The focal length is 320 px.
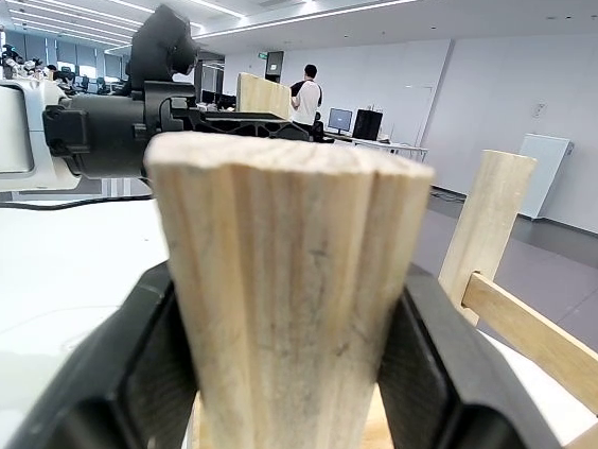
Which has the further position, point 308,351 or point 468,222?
point 468,222

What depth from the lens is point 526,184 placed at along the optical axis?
0.713ft

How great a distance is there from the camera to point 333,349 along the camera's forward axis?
67 millimetres

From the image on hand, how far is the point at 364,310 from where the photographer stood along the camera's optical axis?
0.066 meters

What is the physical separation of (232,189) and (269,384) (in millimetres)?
44

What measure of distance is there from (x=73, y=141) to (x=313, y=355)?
0.599 feet

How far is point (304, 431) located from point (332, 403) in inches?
0.40

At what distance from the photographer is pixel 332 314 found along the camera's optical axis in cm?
6.4

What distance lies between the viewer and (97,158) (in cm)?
18.6

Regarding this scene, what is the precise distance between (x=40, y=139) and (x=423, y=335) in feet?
0.691

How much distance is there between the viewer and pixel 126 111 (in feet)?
0.606

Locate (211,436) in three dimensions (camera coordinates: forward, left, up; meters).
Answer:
(0.081, 0.023, -0.055)

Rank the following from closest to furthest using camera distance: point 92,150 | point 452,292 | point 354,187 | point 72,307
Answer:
point 354,187 → point 92,150 → point 452,292 → point 72,307

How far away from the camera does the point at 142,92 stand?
0.624 feet

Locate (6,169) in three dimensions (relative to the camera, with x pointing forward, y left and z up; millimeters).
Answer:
(169, 156, 29)

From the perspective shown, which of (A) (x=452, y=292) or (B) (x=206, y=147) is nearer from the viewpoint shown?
(B) (x=206, y=147)

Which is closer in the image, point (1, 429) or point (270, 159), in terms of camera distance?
point (270, 159)

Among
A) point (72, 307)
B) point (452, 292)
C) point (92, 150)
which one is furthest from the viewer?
point (72, 307)

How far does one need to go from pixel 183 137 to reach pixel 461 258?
0.776 feet

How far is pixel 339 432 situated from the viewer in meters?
0.080

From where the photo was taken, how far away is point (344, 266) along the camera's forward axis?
0.061 metres

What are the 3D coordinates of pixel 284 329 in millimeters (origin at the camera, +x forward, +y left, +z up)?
(64, 3, -21)

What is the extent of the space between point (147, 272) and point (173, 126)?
0.129m
